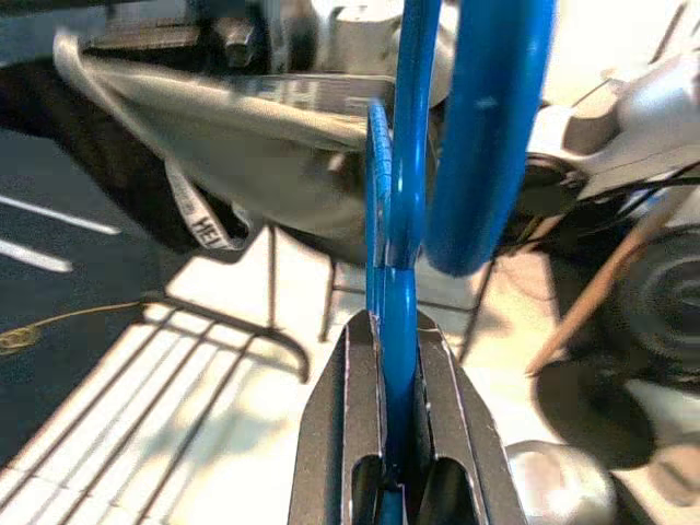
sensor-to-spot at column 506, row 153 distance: 0.07 meters
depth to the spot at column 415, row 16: 0.10 meters
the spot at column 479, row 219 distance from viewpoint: 0.07 meters
